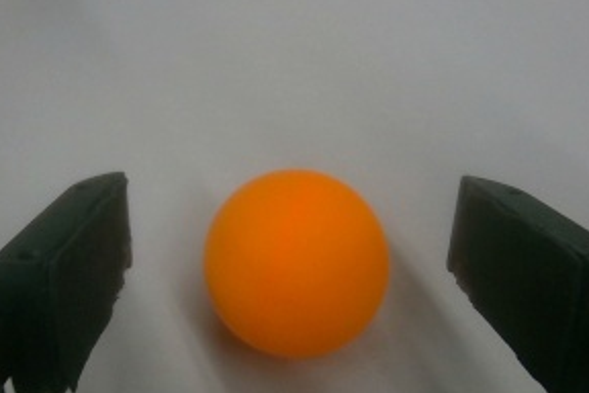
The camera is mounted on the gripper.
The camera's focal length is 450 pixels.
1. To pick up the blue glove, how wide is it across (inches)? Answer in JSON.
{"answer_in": null}
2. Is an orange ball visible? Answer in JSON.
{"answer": true}
